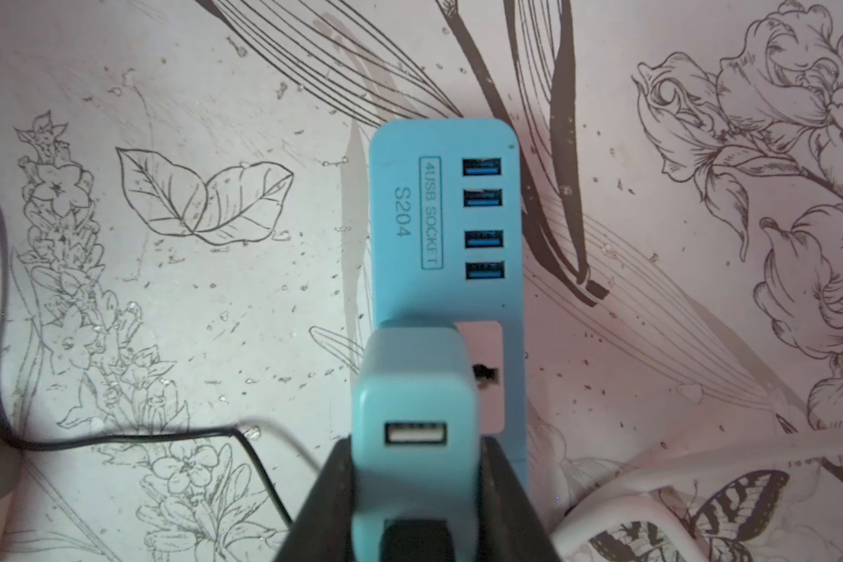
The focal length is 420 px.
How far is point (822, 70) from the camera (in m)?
0.17
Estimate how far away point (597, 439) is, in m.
0.17
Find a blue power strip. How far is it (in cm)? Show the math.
Position in the image: (444, 184)
Edges: (374, 307), (522, 302)
Span in pixels = √((522 − 374)² + (307 − 302)²) = 148 px
Actual span ≈ 4.8 cm
Distance from the camera = focal length × actual span ÷ span in pixels = 420 × 4.8 ÷ 148 = 13.6 cm
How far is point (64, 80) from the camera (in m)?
0.16
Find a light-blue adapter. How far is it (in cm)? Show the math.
Position in the image: (448, 337)
Edges: (439, 119), (439, 520)
Span in pixels = 520 − 119 = 401 px
Actual span ≈ 10.0 cm
Distance from the camera = focal length × actual span ÷ span in pixels = 420 × 10.0 ÷ 401 = 10.5 cm
